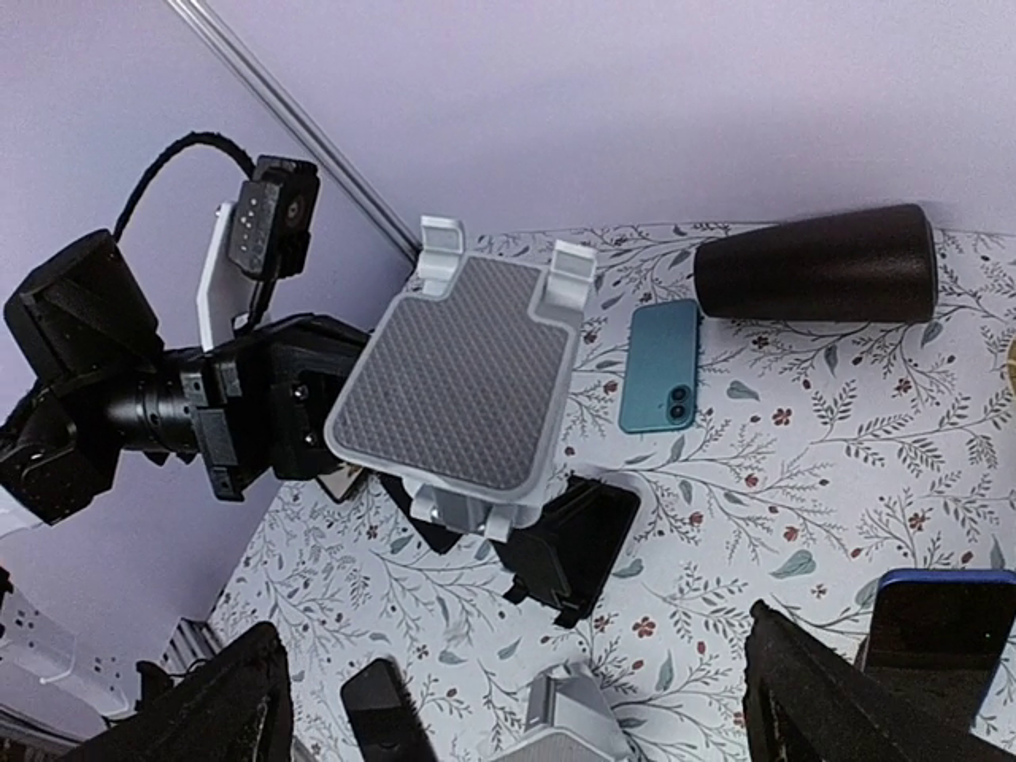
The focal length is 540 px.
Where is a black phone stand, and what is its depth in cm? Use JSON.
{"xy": [542, 548], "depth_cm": 35.0}
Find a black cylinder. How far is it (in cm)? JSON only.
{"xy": [854, 265], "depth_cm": 35.5}
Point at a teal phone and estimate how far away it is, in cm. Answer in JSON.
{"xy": [658, 397], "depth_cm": 47.7}
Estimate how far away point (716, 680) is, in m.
0.32
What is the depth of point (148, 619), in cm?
64.2
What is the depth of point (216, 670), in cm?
7.0
